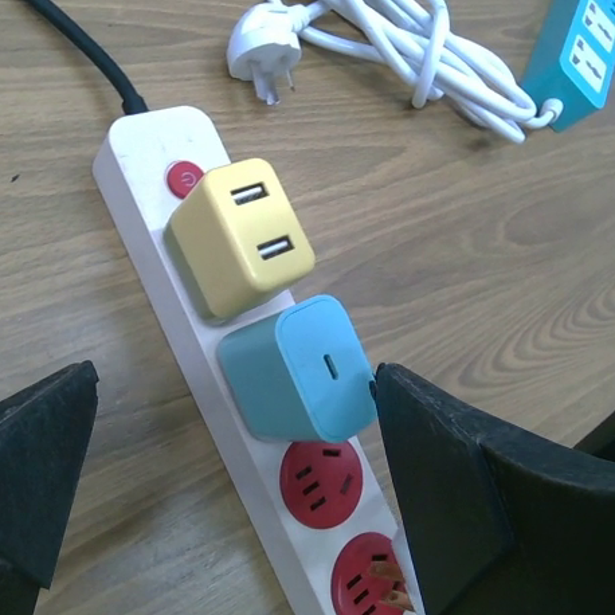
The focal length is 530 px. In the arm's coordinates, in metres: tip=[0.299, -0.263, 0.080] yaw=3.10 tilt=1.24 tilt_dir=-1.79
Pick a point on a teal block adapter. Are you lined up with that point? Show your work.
Teal block adapter: at (296, 368)
Spot straight below the gripper: (164, 404)
Offset right in the image ≈ 0.016 m
Offset up in the image ≈ 0.002 m
Image right, in the arm's axes = (cos(yaw), sin(yaw)) = (cos(3.10), sin(3.10)) = (-0.999, 0.042)
Image up, in the arm's axes = (-sin(yaw), cos(yaw)) = (-0.042, -0.999)
Move = offset right × image right + offset up × image up = 0.016 × (-0.999, 0.042) + 0.002 × (-0.042, -0.999) = (-0.016, -0.001) m
Goal = tip + move = (0.299, -0.263) + (-0.016, -0.001) = (0.283, -0.264) m
Distance to move = √((-0.016)² + (-0.001)²) = 0.016 m
Lined up (within 0.02 m)? 0.016 < 0.02, so yes
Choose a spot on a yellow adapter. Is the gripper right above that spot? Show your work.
Yellow adapter: at (239, 238)
Spot straight below the gripper: (164, 404)
Offset right in the image ≈ -0.004 m
Offset up in the image ≈ 0.037 m
Image right, in the arm's axes = (cos(yaw), sin(yaw)) = (cos(3.10), sin(3.10)) = (-0.999, 0.042)
Image up, in the arm's axes = (-sin(yaw), cos(yaw)) = (-0.042, -0.999)
Move = offset right × image right + offset up × image up = -0.004 × (-0.999, 0.042) + 0.037 × (-0.042, -0.999) = (0.002, -0.037) m
Goal = tip + move = (0.299, -0.263) + (0.002, -0.037) = (0.301, -0.300) m
Distance to move = √(0.002² + (-0.037)²) = 0.037 m
Lined up (within 0.02 m)? 0.037 ≥ 0.02, so no
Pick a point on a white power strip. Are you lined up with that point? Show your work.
White power strip: at (143, 144)
Spot straight below the gripper: (164, 404)
Offset right in the image ≈ -0.024 m
Offset up in the image ≈ 0.091 m
Image right, in the arm's axes = (cos(yaw), sin(yaw)) = (cos(3.10), sin(3.10)) = (-0.999, 0.042)
Image up, in the arm's axes = (-sin(yaw), cos(yaw)) = (-0.042, -0.999)
Move = offset right × image right + offset up × image up = -0.024 × (-0.999, 0.042) + 0.091 × (-0.042, -0.999) = (0.020, -0.092) m
Goal = tip + move = (0.299, -0.263) + (0.020, -0.092) = (0.319, -0.355) m
Distance to move = √(0.020² + (-0.092)²) = 0.094 m
Lined up (within 0.02 m)? 0.094 ≥ 0.02, so no
